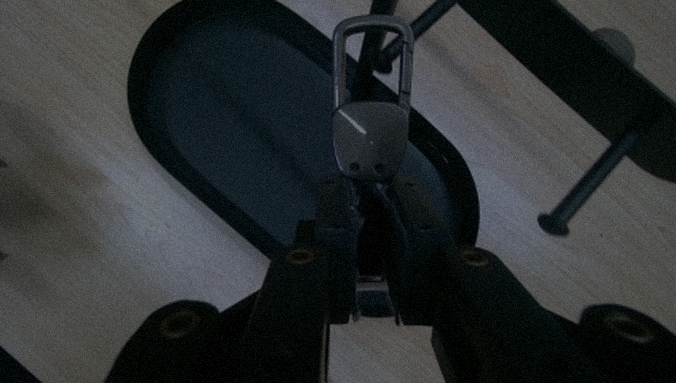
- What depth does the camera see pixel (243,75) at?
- Roughly 11.2 inches.
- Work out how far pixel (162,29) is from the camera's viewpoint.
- Roughly 10.4 inches.
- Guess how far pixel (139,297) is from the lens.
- Roughly 10.8 inches.
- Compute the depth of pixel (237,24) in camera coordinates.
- Roughly 11.3 inches.
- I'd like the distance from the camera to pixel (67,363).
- Roughly 10.6 inches.
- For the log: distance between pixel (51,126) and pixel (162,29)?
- Roughly 4.8 inches.
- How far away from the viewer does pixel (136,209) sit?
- Roughly 10.9 inches.
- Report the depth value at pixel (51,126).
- Roughly 11.0 inches.
